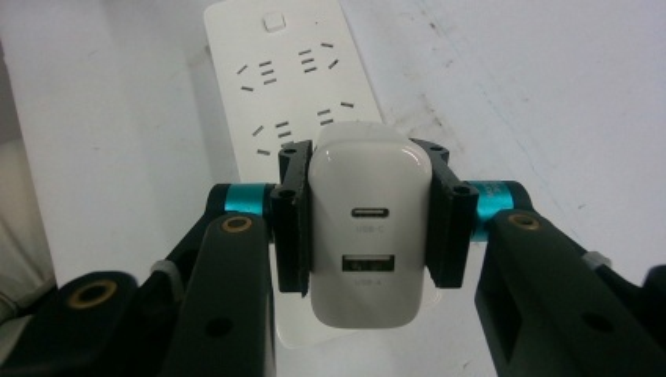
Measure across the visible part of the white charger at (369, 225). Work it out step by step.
True size ≈ 3.2 cm
Endpoints: (313, 225), (426, 225)
Size in the image = 426 - 313 = 113 px
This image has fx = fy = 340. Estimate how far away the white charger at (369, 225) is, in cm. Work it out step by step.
Distance from the camera = focal length · true size / size in the image = 340 · 3.2 / 113 = 9.6 cm
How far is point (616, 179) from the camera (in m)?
0.210
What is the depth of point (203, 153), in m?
0.226
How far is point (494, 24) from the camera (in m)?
0.241
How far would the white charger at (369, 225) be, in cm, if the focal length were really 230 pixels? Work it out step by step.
Distance from the camera = focal length · true size / size in the image = 230 · 3.2 / 113 = 6.5 cm
